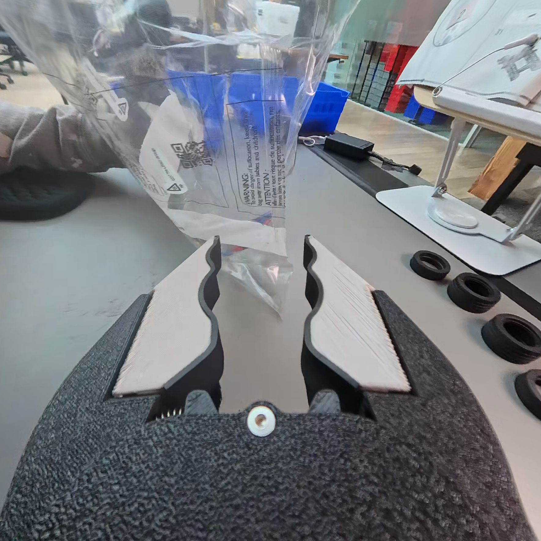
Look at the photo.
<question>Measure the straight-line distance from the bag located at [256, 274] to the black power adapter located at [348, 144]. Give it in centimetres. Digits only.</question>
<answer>51.8</answer>
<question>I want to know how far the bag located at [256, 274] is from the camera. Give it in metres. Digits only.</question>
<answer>0.206</answer>
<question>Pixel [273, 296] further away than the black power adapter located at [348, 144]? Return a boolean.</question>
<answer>false</answer>
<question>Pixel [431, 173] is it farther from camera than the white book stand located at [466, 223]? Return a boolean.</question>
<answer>true</answer>
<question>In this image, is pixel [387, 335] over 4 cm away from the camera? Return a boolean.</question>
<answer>true</answer>
